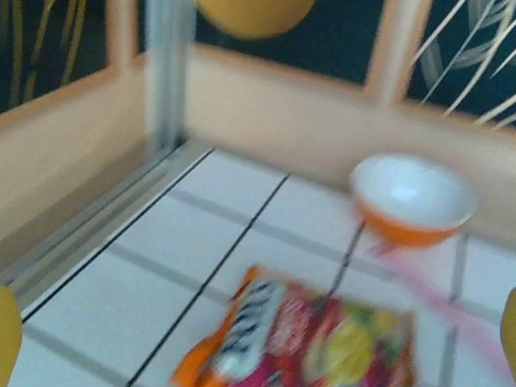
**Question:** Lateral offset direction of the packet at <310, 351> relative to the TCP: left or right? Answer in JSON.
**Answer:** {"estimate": "right"}

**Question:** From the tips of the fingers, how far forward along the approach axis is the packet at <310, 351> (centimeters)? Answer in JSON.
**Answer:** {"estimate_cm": 15.9}

